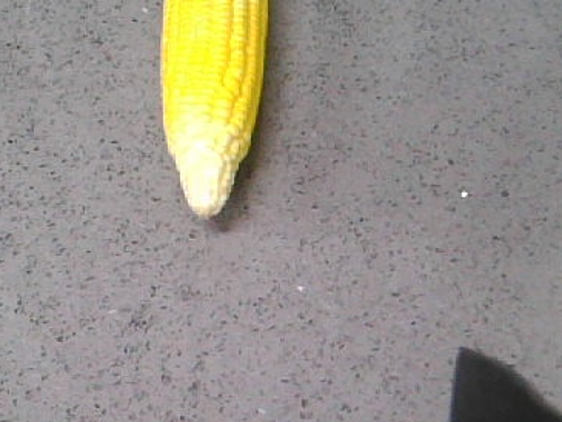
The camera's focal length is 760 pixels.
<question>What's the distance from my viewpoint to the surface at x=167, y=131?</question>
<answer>I'd estimate 0.322 m.</answer>
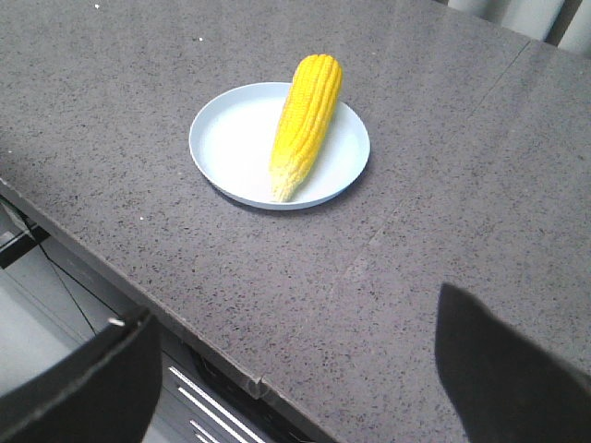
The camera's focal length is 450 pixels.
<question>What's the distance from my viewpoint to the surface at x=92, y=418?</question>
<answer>I'd estimate 0.079 m.</answer>
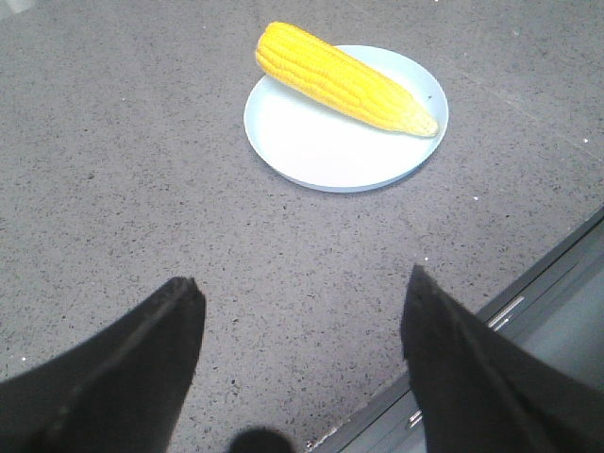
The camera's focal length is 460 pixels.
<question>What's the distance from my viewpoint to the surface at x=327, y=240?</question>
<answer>I'd estimate 0.364 m.</answer>
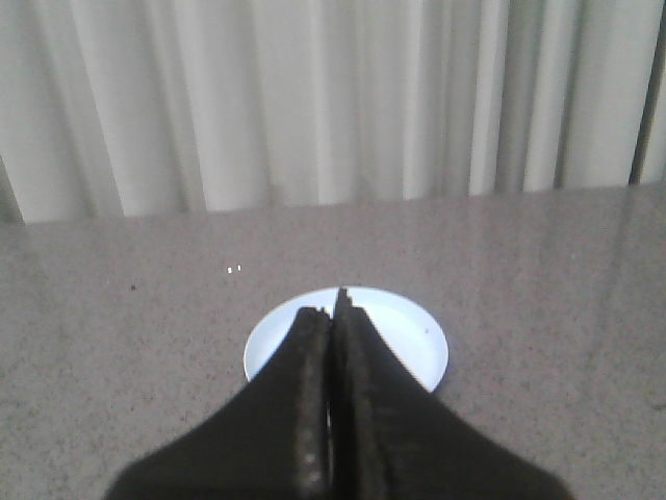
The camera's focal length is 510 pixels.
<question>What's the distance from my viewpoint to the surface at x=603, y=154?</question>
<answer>I'd estimate 0.784 m.</answer>
